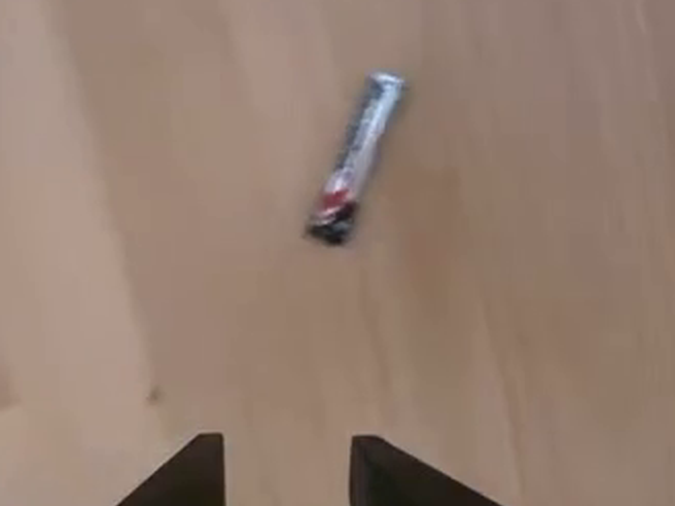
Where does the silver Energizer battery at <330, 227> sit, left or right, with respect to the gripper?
right

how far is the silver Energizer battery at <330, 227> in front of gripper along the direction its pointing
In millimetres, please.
roughly 82 mm

